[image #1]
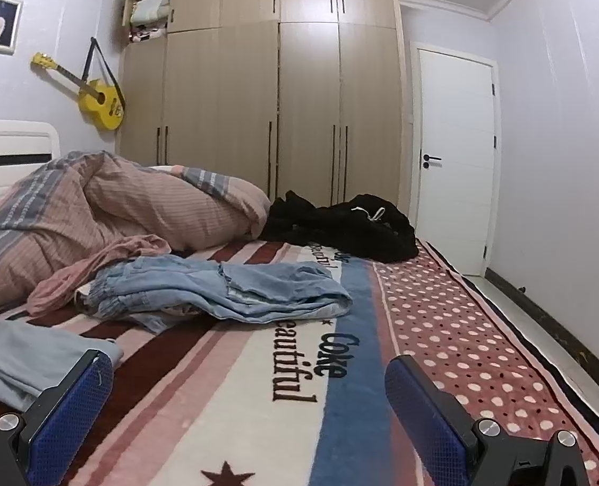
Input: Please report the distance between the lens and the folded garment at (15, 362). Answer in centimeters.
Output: 30.7 centimeters
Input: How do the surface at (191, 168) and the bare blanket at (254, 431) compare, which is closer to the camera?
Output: The bare blanket at (254, 431)
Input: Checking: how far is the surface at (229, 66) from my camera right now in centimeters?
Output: 201.9 centimeters
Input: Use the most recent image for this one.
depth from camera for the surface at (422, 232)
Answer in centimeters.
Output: 272.8 centimeters
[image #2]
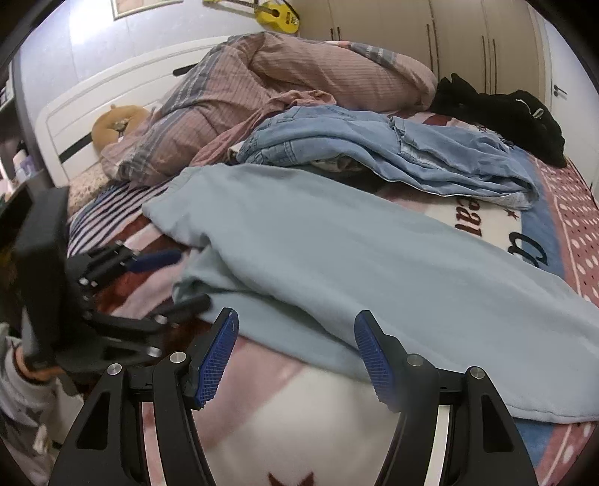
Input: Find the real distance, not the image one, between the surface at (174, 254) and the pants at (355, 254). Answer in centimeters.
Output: 17.5 centimeters
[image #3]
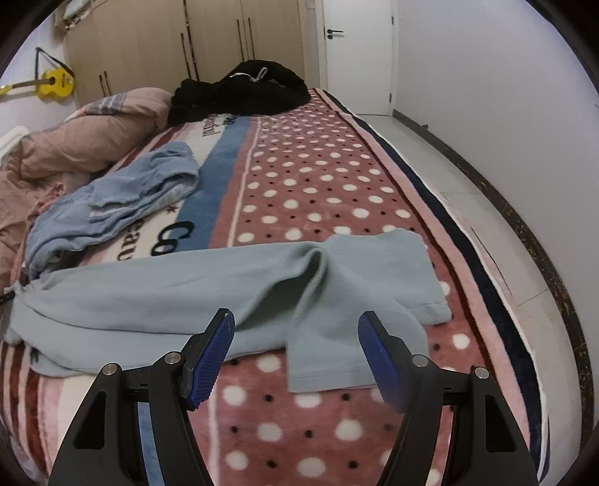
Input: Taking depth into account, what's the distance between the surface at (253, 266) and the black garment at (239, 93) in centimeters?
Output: 70.0 centimeters
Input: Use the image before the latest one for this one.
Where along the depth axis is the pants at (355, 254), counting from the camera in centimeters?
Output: 20.2 centimeters
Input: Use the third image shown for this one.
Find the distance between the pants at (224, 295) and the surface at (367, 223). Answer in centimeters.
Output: 18.1 centimeters
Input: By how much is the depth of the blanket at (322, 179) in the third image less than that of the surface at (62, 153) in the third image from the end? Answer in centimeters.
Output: 129.7 centimeters
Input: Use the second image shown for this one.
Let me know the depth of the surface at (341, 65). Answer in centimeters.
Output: 51.2 centimeters
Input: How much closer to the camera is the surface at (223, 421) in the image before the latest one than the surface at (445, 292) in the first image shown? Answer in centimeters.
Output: 67.4 centimeters
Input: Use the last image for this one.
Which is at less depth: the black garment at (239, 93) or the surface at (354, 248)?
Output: The surface at (354, 248)
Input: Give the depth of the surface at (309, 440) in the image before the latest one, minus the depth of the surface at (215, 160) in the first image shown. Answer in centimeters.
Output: -206.5 centimeters
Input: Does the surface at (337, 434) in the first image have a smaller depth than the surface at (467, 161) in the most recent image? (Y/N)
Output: Y
